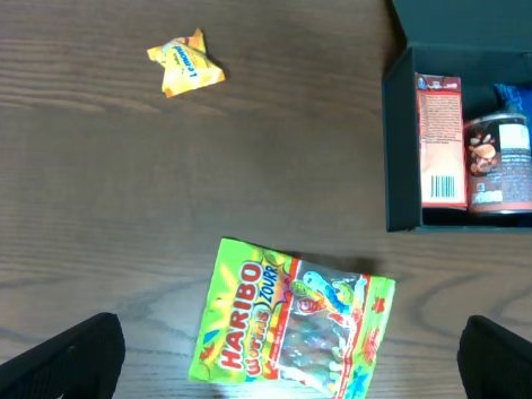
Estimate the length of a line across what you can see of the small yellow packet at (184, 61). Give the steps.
Real size ≈ 5.9 cm
Edge pixels: (175, 38), (196, 88)
Size in pixels = √((196 - 175)² + (88 - 38)²) = 54 px
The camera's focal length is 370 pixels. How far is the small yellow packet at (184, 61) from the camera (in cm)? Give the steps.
Depth = focal length · real size / size in pixels = 370 · 5.9 / 54 = 40.4 cm
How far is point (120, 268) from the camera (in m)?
0.386
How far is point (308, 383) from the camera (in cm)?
35.4
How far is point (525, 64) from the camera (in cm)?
39.4
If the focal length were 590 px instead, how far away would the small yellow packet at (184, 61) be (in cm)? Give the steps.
Depth = focal length · real size / size in pixels = 590 · 5.9 / 54 = 64.5 cm
